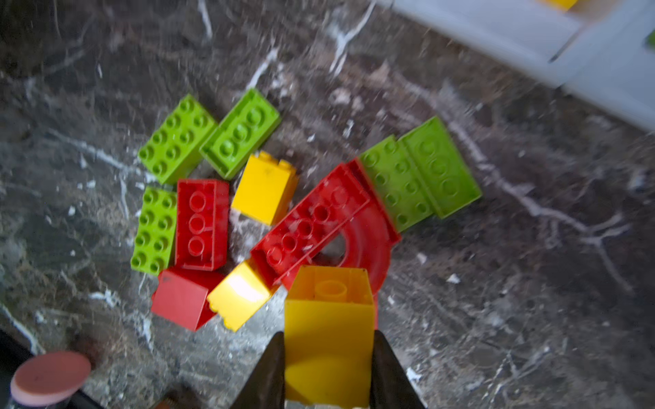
If the arm picks up the yellow lego at (328, 304) and sets it down on the studs-up lime brick at (158, 217), is its sideways motion in the image rightward?

No

For someone standing across from the camera and looking straight back at it, is the yellow lego at (328, 304) to the left or right of the studs-up lime brick at (158, 217)?

Left

A caption banner slides in from one edge of the photo. From which edge, bottom or top, must it come to cover the yellow lego at (328, 304) before the studs-up lime brick at (158, 217)?

Bottom

A helper must lay a rope straight from the camera to one object. Which requires the shortest rope, the yellow lego at (328, 304) or the yellow brick at (242, 293)?

The yellow lego

Were the two exactly the same model, which would appear tinier in this gripper's view, the yellow lego at (328, 304) or the yellow brick at (242, 293)?

The yellow brick

If y counts upward from the bottom of the image, does max(y of the yellow brick at (242, 293), y of the narrow lime green brick at (251, 121)) equal the y of the yellow brick at (242, 293)?

No

